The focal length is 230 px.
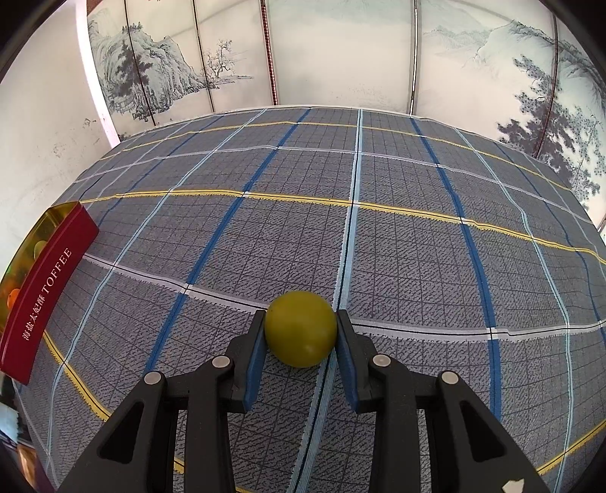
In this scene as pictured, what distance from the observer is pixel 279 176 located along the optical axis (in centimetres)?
23.1

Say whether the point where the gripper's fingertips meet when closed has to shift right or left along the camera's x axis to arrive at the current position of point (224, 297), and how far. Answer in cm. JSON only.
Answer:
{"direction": "left", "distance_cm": 5.0}

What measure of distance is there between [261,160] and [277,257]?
0.153 meters

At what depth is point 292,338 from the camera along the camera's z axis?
0.309 ft

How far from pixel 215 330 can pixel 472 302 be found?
0.166 meters

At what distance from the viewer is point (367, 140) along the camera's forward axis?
0.932ft

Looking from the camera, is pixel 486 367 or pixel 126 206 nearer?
pixel 486 367

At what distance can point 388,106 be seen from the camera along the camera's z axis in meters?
0.627

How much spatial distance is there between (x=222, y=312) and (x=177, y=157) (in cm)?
30.2

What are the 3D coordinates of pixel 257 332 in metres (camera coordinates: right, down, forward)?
(-0.018, 0.031, 0.094)

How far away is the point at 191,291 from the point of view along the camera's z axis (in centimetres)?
14.7

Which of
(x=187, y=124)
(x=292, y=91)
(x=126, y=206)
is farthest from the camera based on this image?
(x=292, y=91)

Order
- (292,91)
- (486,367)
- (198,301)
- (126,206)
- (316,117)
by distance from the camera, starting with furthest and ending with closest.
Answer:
(292,91) → (316,117) → (126,206) → (198,301) → (486,367)

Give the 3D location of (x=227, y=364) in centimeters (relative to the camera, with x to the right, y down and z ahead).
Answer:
(-2.6, 3.7, 7.4)

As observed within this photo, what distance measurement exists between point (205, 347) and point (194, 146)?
13.24 inches

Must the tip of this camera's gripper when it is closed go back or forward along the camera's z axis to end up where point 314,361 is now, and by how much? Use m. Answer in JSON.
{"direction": "back", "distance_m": 0.032}

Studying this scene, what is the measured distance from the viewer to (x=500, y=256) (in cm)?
14.5

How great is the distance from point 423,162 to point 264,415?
298 millimetres

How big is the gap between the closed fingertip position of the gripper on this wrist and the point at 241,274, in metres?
0.055

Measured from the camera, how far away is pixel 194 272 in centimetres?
15.8

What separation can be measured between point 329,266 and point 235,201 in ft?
0.372

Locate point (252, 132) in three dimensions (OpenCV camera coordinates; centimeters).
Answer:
(-7.9, -20.3, 33.4)

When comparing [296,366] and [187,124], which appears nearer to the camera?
[296,366]

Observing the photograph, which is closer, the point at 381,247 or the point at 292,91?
the point at 381,247

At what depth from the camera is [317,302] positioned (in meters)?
0.105

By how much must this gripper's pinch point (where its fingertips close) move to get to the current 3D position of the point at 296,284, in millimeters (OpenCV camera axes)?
(-4, -20, 16)

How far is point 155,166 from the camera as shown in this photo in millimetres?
303
